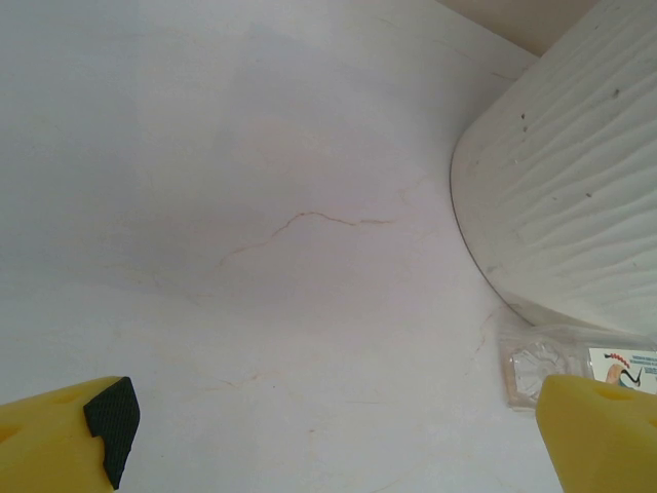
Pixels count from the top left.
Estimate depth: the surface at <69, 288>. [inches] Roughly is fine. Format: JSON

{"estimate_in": 7}

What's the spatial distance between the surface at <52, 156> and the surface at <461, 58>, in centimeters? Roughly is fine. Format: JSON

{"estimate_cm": 37}

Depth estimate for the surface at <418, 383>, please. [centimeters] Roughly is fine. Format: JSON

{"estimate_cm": 25}

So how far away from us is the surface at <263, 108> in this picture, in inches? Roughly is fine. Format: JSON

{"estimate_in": 11}

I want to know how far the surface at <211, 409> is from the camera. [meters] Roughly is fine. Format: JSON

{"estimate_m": 0.20}

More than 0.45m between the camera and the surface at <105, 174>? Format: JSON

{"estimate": false}

